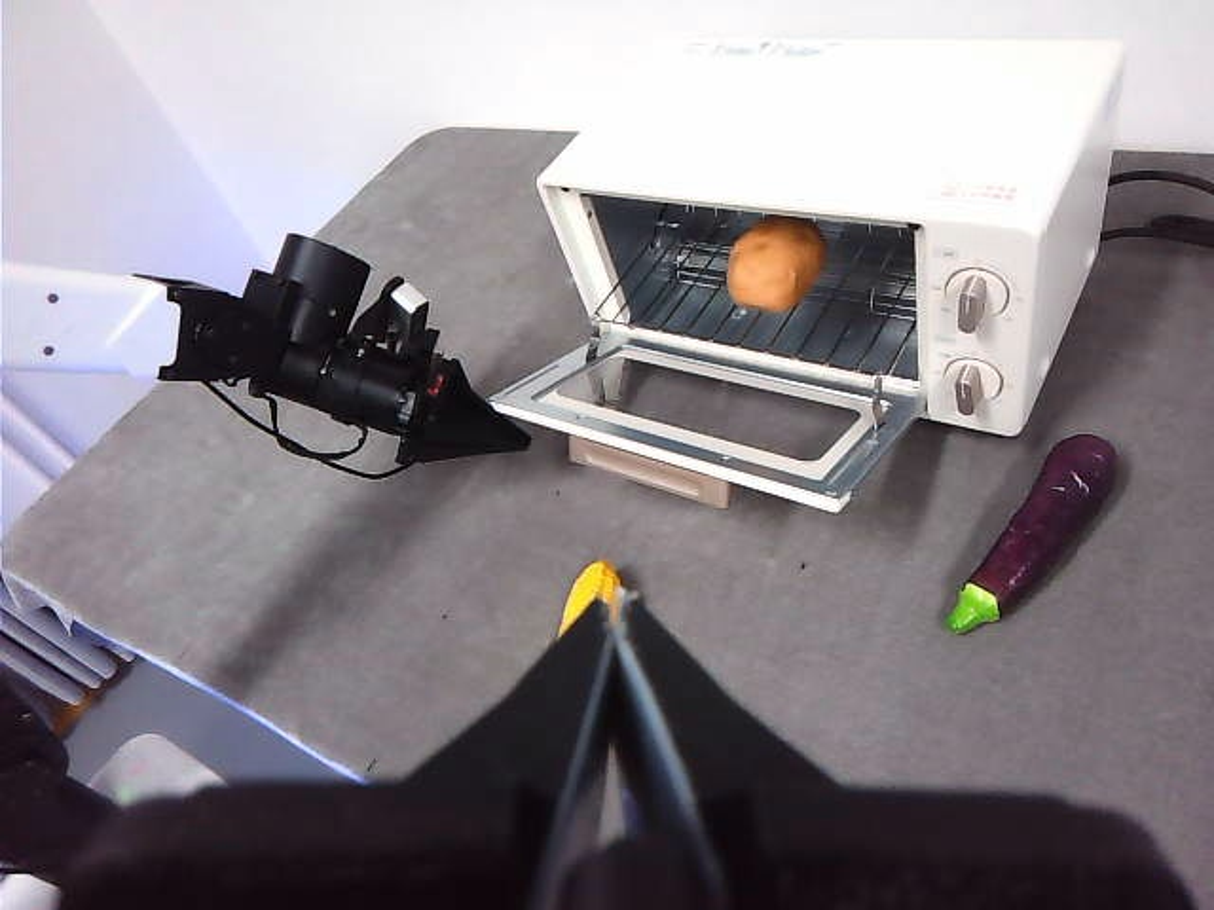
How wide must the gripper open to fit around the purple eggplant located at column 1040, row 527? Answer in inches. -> Just about 1.5 in.
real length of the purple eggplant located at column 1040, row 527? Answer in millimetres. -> About 152 mm, I think.
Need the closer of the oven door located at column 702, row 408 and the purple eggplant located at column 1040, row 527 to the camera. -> The purple eggplant is nearer the lens.
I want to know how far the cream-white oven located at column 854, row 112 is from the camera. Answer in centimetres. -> About 58.7 cm from the camera.
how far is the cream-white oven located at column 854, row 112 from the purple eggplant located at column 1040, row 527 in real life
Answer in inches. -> Around 11.9 in.
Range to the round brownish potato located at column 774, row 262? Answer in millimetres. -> 607 mm, roughly.
